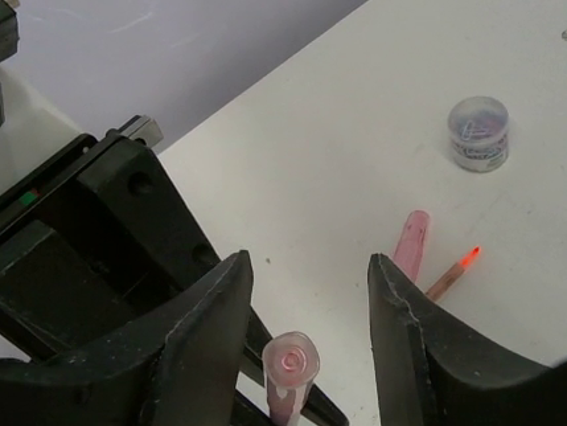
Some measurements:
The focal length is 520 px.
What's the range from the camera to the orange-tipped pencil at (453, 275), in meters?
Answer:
The camera is 0.474 m from the orange-tipped pencil at (453, 275).
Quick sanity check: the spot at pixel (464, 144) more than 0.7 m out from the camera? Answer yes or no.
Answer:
no
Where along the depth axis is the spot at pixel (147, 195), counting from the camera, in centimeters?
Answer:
That's 16.6 cm.
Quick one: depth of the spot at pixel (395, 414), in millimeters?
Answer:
Maybe 91 mm.
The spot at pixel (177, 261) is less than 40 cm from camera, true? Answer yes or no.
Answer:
yes
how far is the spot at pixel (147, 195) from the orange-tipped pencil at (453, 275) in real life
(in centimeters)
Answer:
Best guess: 37.4 cm.
